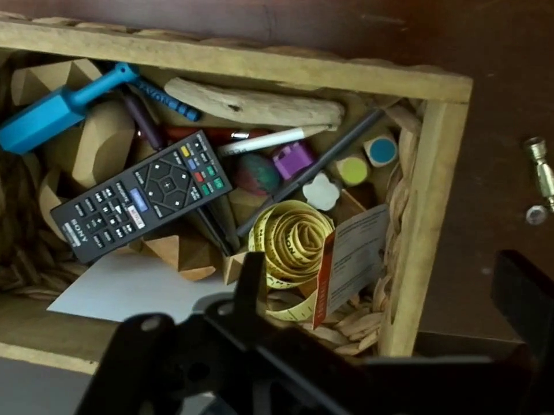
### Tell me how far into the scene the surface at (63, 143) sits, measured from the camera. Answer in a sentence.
It's roughly 0.338 m from the lens.

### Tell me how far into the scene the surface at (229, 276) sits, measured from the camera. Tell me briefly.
Around 0.319 m.

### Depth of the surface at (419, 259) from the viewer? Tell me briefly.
Estimated at 0.194 m.

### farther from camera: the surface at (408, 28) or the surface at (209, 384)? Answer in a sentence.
The surface at (408, 28) is the farther one.

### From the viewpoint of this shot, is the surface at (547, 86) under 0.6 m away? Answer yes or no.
yes

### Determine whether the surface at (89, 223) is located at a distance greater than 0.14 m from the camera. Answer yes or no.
yes

